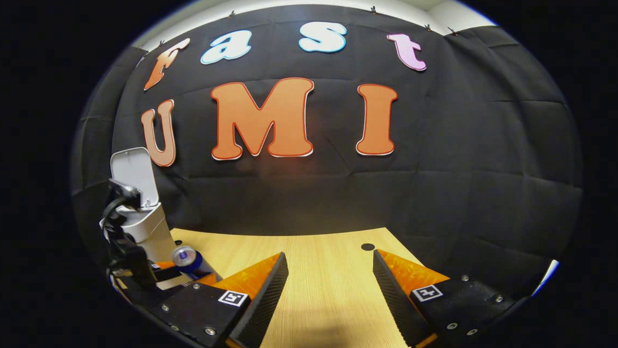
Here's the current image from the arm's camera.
From where the picture was taken, the spot at (417, 296) is about 0.054 metres away.
The range from the camera to the spot at (298, 292) is 0.377 metres.
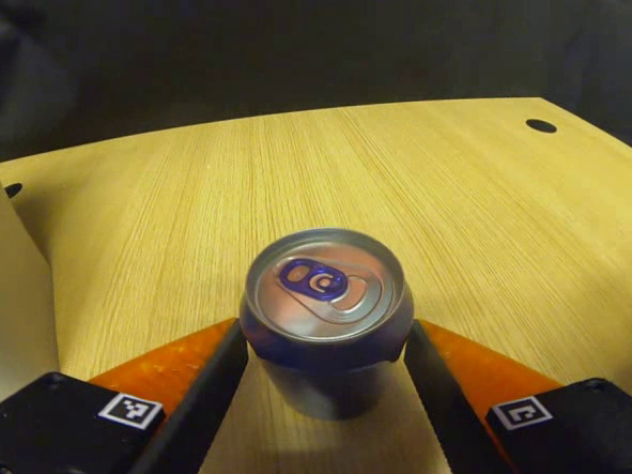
From where the picture was taken, the spot at (465, 286) is about 0.262 metres away.
The range from the camera to the spot at (165, 415) is 0.080 metres.
